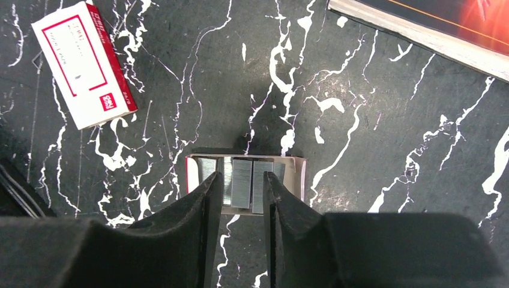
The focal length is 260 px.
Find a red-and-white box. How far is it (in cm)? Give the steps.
Location: (71, 34)
Endpoints: (54, 77), (114, 53)
Span in pixels = √((114 - 54)² + (77 - 53)²) = 65 px
True span ≈ 4.1 cm
Distance from the camera = focal length · true span / span in pixels = 260 · 4.1 / 65 = 16.4 cm
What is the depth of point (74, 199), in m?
0.194
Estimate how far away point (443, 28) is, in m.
0.123
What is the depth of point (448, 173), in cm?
16.1
